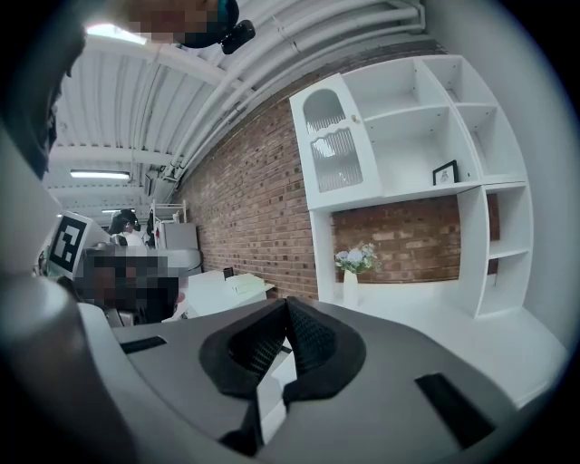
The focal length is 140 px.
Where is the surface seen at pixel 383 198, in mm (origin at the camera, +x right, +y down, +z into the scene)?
(366, -114, 454)

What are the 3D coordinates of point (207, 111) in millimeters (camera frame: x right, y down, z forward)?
(-812, -1179, 1006)

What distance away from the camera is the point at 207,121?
1440mm

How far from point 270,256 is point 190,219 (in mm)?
1960

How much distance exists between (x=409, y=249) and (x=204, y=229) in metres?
2.264

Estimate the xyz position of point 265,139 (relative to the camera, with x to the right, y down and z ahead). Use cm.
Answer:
(-20.2, -80.2, 108.7)

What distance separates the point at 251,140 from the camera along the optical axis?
1186mm

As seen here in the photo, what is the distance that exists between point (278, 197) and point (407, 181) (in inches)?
32.88

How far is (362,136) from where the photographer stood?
1.360 ft

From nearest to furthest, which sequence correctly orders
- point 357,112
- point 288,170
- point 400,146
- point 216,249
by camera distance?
point 357,112, point 400,146, point 288,170, point 216,249

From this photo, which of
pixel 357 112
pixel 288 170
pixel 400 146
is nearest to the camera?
pixel 357 112

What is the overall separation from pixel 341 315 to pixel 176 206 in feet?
9.323

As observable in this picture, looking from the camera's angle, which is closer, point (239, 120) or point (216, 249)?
point (239, 120)

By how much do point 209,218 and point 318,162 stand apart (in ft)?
5.517

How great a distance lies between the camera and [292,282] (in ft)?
3.368

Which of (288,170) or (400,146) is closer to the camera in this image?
(400,146)

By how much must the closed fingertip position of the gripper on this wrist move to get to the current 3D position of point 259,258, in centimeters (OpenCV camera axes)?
(-24.8, 21.8, 110.2)

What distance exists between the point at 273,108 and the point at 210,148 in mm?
1172

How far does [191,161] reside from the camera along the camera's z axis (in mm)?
1705

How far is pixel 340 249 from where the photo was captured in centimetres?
80.1

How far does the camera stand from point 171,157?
6.206 feet

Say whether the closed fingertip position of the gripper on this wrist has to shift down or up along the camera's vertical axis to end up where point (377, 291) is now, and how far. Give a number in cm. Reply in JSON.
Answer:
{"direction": "down", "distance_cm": 27.8}

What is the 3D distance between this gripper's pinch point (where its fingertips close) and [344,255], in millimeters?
560

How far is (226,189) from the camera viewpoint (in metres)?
1.447

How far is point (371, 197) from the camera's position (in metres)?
0.429

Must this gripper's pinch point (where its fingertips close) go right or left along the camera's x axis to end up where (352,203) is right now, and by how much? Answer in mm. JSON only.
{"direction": "right", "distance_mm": 269}
